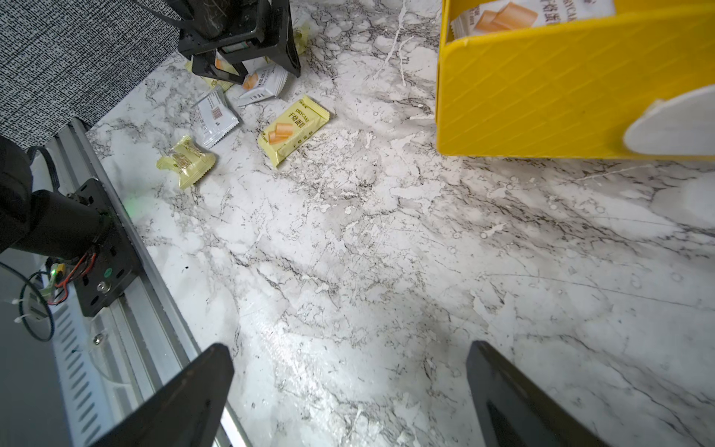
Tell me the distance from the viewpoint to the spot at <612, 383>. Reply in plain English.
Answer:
The spot at <612, 383> sits about 15.3 centimetres away.
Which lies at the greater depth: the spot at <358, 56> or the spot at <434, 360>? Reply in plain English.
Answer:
The more distant is the spot at <358, 56>.
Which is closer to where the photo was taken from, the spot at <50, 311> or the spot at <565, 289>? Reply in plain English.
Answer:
The nearer one is the spot at <565, 289>.
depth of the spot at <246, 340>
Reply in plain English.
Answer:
It's roughly 22.3 centimetres from the lens.
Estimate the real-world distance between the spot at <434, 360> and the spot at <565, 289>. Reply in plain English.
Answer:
10.4 centimetres or so.
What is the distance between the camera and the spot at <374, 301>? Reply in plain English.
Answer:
The spot at <374, 301> sits about 20.8 centimetres away.
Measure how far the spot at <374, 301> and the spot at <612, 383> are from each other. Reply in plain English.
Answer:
Estimated: 15.2 centimetres.
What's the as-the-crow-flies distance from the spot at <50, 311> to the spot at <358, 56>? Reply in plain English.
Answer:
It comes to 48.4 centimetres.
